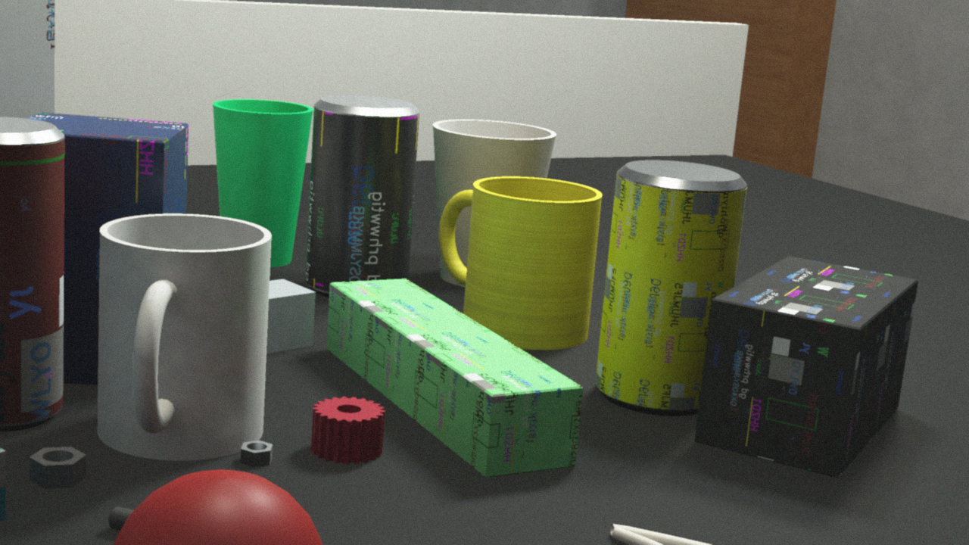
The can near (360, 190) from the gear near (347, 430), distance?
27 cm or so.
Along the viewing direction, how far away is the mug near (194, 339)?
Looks like 59 cm.
What's the camera's distance to the gear near (347, 430)?
61 cm from the camera.
Compute the depth of the can near (360, 190) in camera coordinates.
Its depth is about 85 cm.
i need the depth for pixel (29, 363)
61 cm or so.
Which sits closer to the camera, pixel (232, 539) or pixel (314, 68), in this frame?
Looks like pixel (232, 539).
how far the mug near (194, 339) from pixel (232, 539)
Looks like 20 cm.
Of the two, pixel (668, 356) and pixel (325, 113), which is closest to the camera?
Closer: pixel (668, 356)
